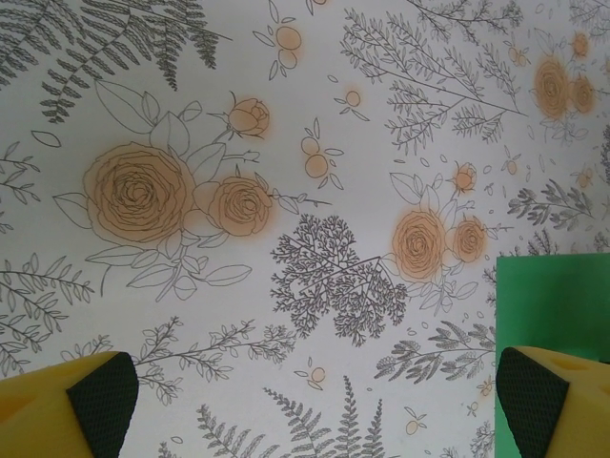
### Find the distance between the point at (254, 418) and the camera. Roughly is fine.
around 0.17 meters

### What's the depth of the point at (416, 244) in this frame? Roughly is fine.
around 0.21 meters

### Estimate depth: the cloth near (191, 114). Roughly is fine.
around 0.15 meters

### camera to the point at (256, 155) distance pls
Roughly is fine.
around 0.17 meters

